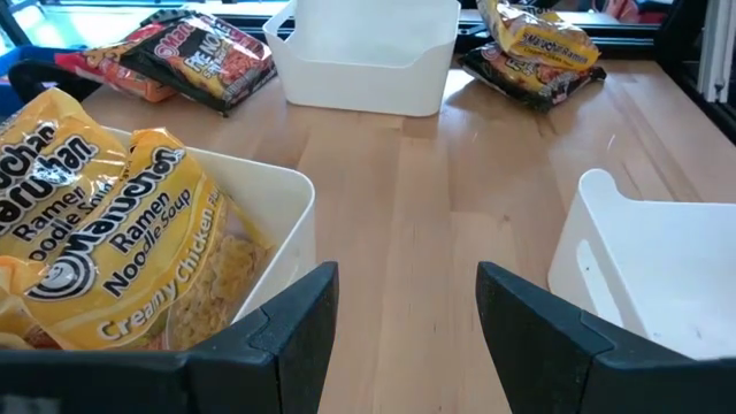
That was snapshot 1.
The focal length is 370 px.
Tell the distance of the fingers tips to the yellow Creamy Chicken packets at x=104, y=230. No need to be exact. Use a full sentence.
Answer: The yellow Creamy Chicken packets at x=104, y=230 lies roughly 139 millimeters from the fingertips.
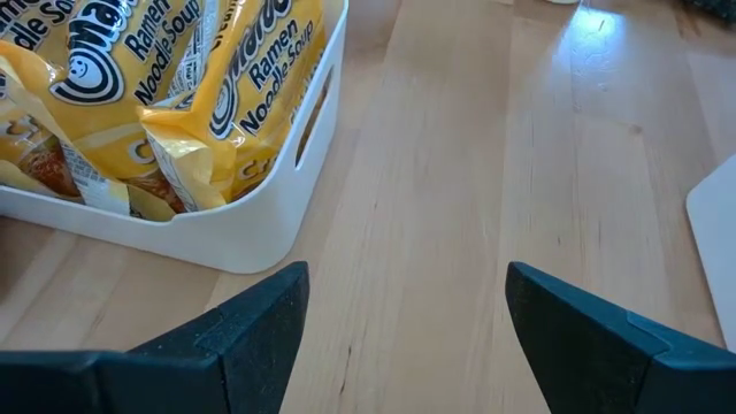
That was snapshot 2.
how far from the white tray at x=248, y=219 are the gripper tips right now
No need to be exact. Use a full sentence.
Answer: The straight-line distance between the gripper tips and the white tray at x=248, y=219 is 67 millimeters.
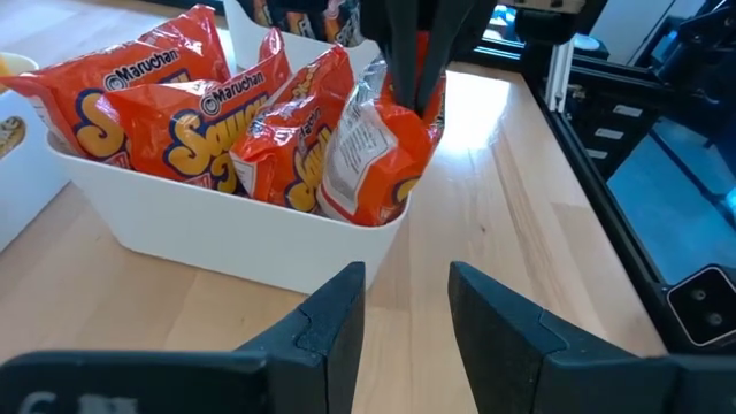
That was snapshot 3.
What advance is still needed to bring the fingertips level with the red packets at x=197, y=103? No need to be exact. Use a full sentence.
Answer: Along the gripper's pointing direction, the red packets at x=197, y=103 lie ahead of the fingertips by 115 millimeters.
